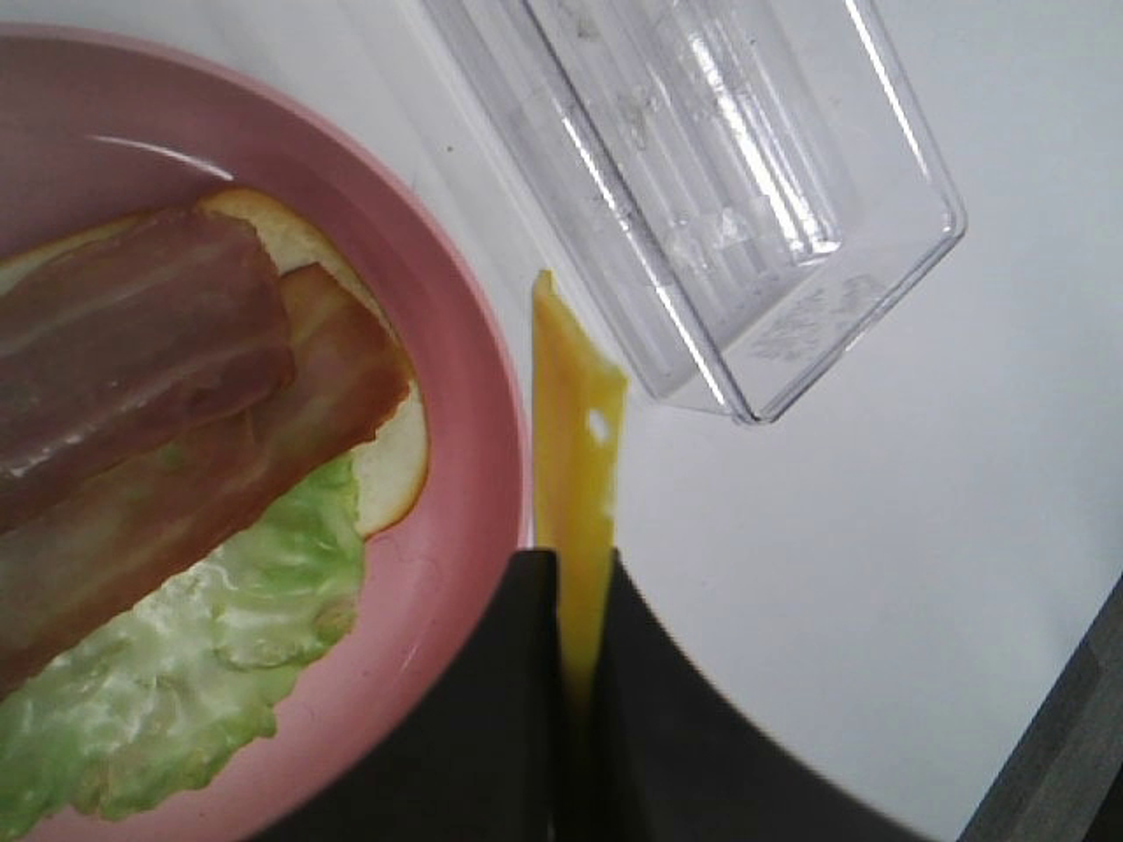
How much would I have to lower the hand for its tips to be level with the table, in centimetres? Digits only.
14.3
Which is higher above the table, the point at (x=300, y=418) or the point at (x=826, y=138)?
point at (x=300, y=418)
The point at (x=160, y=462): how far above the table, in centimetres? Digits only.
3.6
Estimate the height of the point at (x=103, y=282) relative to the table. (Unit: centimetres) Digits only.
3.2
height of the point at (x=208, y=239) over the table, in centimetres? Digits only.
3.1
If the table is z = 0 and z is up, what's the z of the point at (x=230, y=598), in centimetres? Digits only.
3.2
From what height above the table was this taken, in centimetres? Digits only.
24.7
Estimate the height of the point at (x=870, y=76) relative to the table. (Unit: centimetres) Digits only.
3.6
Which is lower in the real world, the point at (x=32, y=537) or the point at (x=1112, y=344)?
point at (x=1112, y=344)
